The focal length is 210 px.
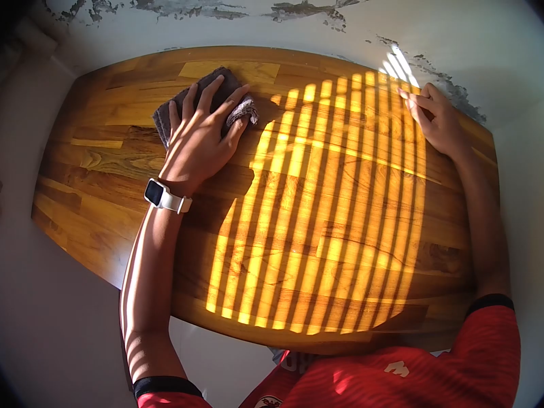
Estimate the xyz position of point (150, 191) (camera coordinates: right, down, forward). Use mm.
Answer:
(-150, -16, 227)

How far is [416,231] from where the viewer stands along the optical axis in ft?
0.845

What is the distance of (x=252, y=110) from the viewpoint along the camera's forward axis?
0.263 m

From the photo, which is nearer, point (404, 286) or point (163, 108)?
point (404, 286)

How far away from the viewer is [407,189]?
267 millimetres

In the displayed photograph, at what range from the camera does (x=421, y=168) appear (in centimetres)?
27.0

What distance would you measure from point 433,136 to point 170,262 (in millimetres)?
435

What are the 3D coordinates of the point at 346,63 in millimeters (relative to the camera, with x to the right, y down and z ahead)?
(132, -259, 302)

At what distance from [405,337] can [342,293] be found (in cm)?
15.6

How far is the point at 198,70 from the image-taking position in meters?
0.315

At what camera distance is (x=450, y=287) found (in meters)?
0.240

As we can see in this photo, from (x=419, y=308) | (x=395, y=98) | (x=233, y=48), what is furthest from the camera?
(x=233, y=48)

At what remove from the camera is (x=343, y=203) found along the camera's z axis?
27.2 centimetres

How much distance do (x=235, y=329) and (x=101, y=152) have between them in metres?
0.414

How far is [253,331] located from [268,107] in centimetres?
33.0

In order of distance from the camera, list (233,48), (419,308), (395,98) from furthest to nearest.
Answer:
(233,48) > (395,98) > (419,308)

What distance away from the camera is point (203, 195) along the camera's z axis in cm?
28.9

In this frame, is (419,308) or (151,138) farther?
(151,138)

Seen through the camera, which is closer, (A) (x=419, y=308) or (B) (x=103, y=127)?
(A) (x=419, y=308)

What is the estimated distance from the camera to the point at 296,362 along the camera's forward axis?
27.4cm

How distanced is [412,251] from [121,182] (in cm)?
48.9

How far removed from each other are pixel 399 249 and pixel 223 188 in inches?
10.42

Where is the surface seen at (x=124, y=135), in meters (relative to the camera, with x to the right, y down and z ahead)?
(-0.281, -0.133, 0.312)
